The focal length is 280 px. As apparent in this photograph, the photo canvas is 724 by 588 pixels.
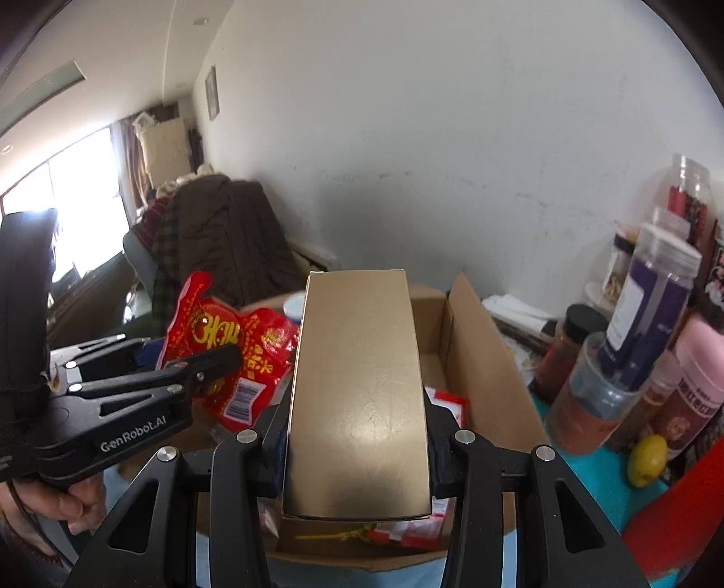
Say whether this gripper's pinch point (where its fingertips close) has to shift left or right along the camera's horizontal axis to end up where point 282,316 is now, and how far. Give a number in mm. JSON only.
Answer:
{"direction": "left", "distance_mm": 53}

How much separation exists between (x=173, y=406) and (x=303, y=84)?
85.2 cm

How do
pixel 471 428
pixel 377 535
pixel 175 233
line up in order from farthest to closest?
pixel 175 233, pixel 471 428, pixel 377 535

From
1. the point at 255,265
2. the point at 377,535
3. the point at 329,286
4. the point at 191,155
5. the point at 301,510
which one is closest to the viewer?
the point at 301,510

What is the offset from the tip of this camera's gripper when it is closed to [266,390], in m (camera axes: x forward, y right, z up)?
(0.035, -0.059, -0.015)

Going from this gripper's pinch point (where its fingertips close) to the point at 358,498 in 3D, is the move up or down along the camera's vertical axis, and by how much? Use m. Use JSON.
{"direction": "down", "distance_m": 0.017}

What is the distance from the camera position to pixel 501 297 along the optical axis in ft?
1.344

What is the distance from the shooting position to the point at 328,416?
8.2 centimetres

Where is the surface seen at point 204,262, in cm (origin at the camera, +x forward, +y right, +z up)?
(64.2, -39.8, 12.1)

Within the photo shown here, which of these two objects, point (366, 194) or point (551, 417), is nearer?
point (551, 417)

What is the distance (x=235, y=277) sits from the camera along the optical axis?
71.5 centimetres

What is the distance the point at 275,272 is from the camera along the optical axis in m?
0.812

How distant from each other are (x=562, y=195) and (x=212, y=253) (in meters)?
0.762

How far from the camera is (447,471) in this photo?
66 millimetres

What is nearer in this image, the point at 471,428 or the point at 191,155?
the point at 471,428

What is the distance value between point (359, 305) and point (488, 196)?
386 mm

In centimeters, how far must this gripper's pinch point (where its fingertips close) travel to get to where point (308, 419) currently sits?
5.1

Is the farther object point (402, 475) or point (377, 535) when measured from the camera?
point (377, 535)

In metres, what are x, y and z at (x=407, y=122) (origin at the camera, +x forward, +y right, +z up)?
(0.431, 0.094, 0.348)

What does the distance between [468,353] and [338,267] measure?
26.38 inches

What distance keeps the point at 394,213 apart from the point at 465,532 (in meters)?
0.590

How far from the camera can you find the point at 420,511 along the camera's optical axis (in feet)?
0.203

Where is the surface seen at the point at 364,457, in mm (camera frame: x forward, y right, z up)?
(74, 2, -44)

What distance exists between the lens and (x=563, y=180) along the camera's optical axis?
0.885ft

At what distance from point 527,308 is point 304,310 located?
15.36 inches

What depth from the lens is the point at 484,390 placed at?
18.9cm

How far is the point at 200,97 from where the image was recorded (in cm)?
155.9
